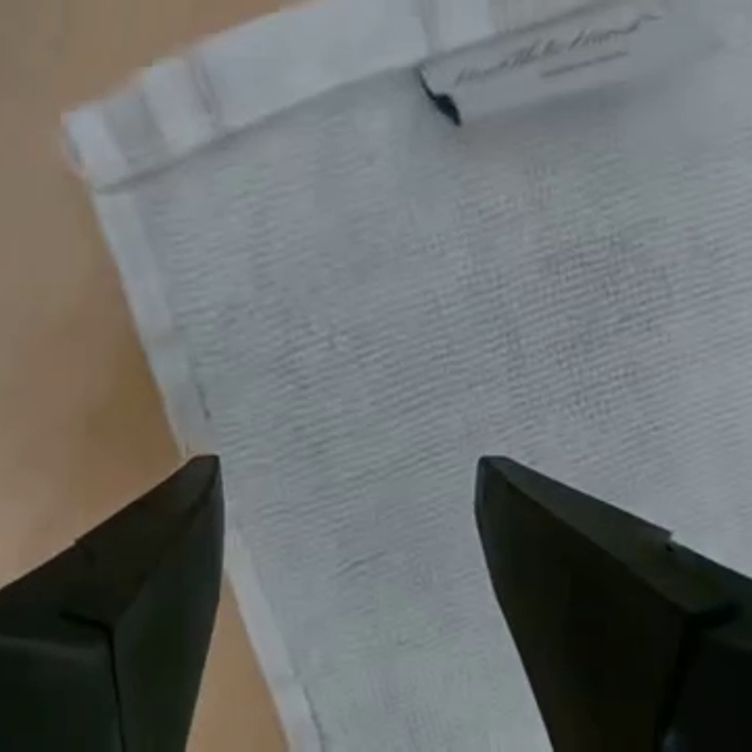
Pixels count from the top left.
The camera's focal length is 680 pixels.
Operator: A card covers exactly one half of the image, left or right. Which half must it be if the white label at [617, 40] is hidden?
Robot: right
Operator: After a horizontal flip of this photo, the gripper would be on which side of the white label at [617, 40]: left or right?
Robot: right
